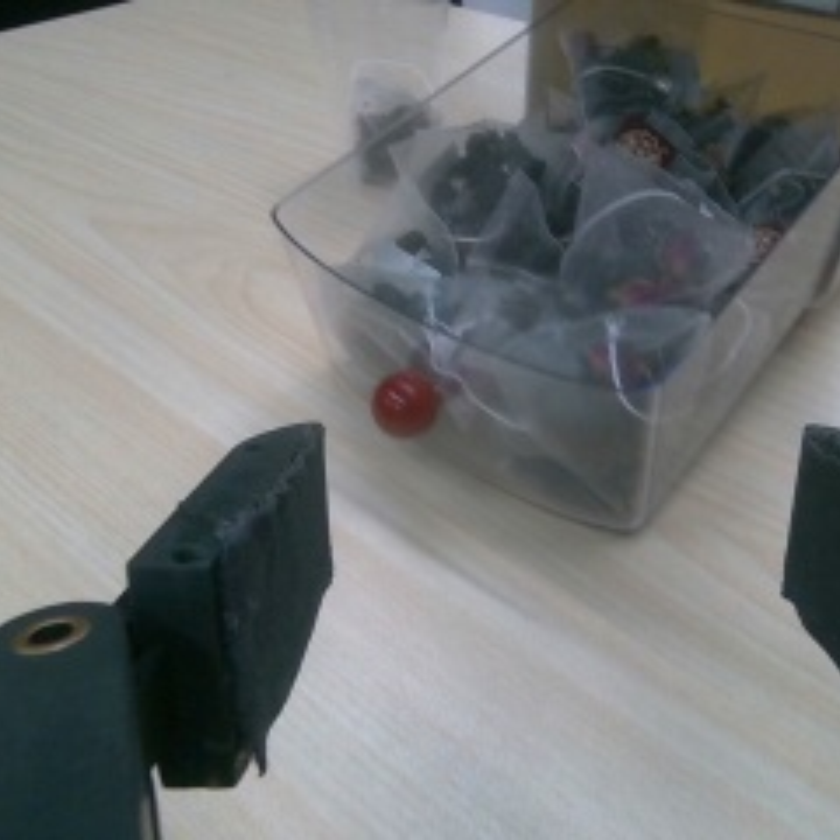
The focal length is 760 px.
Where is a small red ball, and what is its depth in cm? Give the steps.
Location: (404, 400)
Opposite edges: (372, 404), (439, 404)
Apparent size = 439 − 372 = 67 px
Real size ≈ 1.7 cm
Depth = focal length × real size / apparent size = 760 × 1.7 / 67 = 19.3 cm
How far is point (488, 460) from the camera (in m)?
0.209
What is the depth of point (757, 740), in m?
0.165
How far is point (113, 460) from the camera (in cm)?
22.5
